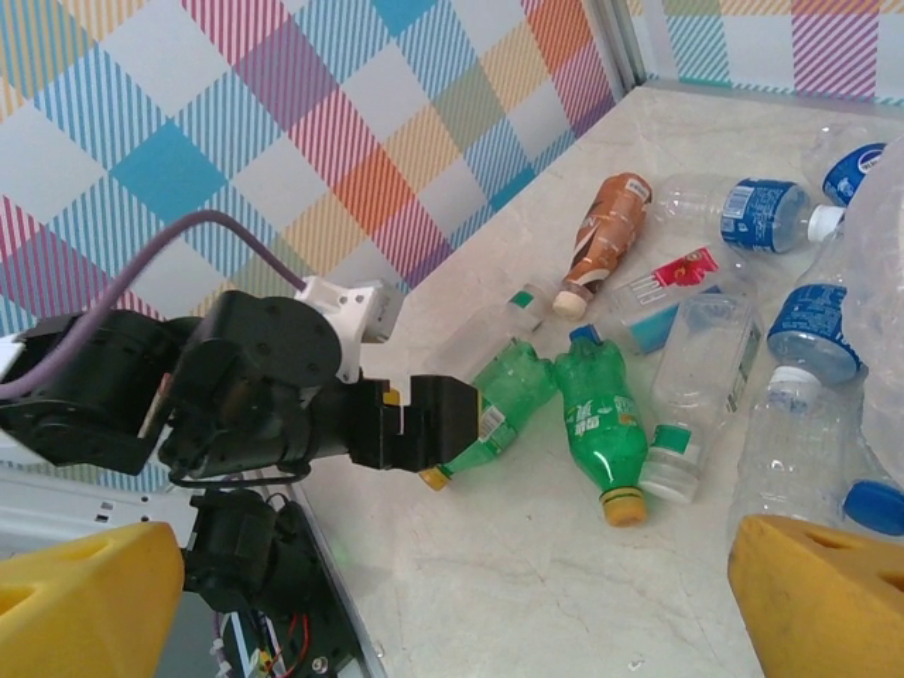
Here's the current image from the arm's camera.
1. Along the horizontal axis, is the gripper to the left of the pale plastic bottle at pixel (714, 339)? (yes/no)
Yes
2. Horizontally in the frame, is the green bottle at pixel (608, 438) to the right or left of the hand?
right
3. If the camera-carrying gripper advances 30 inches, do the fingertips travel past the point even with the green bottle at pixel (608, 438)? (yes/no)
Yes
4. Is 6 inches of forward travel enough to carry the fingertips beyond the point where they line up with the pale plastic bottle at pixel (714, 339)? (yes/no)
No
